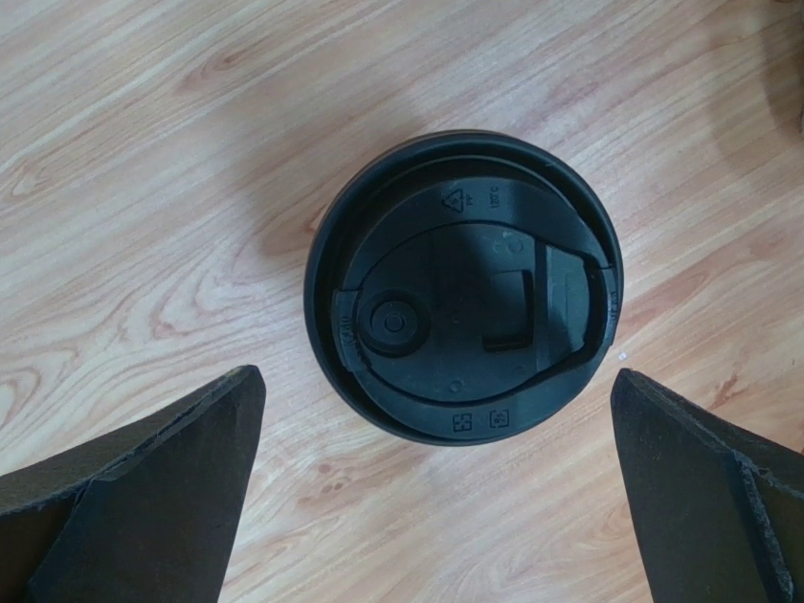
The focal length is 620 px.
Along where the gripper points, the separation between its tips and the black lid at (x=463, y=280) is 2.4 cm.
